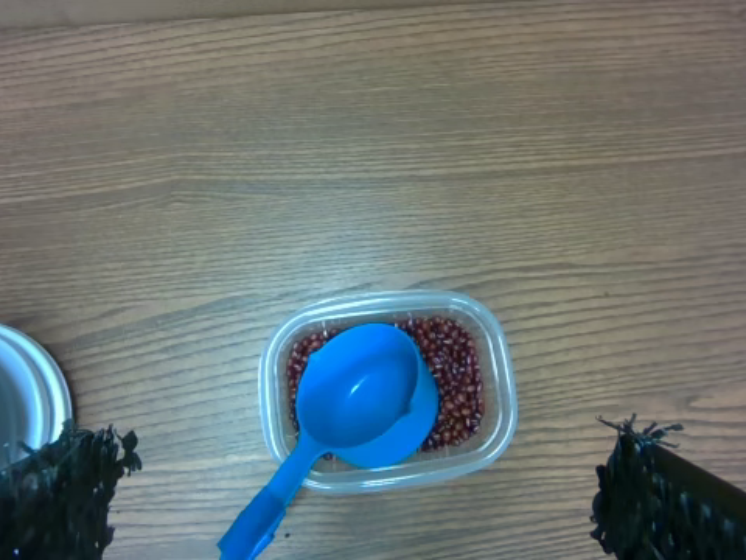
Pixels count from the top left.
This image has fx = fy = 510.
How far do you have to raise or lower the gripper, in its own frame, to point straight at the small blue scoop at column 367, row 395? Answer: 10.4 centimeters down
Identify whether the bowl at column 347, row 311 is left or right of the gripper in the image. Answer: left
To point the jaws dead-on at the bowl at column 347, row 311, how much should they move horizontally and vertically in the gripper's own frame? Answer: 1.3 centimeters left; 8.4 centimeters down
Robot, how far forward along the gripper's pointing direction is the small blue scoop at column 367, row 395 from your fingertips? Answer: about 15.4 centimeters
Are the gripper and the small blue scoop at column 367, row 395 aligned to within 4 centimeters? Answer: nope
